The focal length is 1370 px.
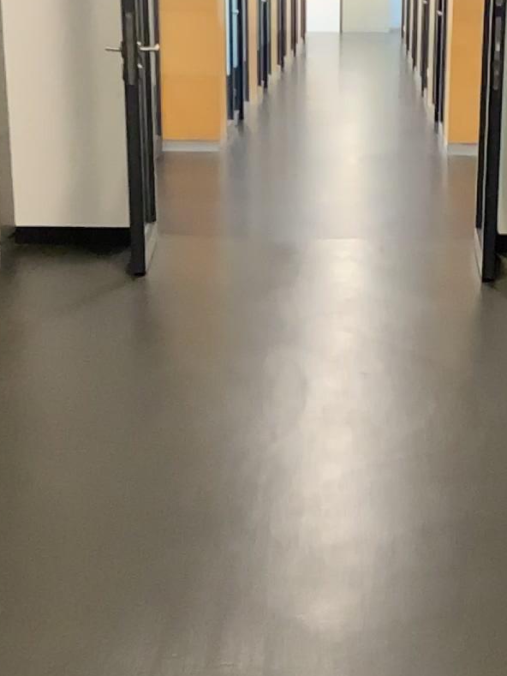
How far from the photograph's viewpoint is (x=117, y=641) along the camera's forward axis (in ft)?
9.89

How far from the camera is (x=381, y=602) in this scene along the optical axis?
125 inches

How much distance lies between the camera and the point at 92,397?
4.67 m

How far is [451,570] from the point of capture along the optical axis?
3343 mm

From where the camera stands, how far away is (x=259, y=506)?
12.3ft
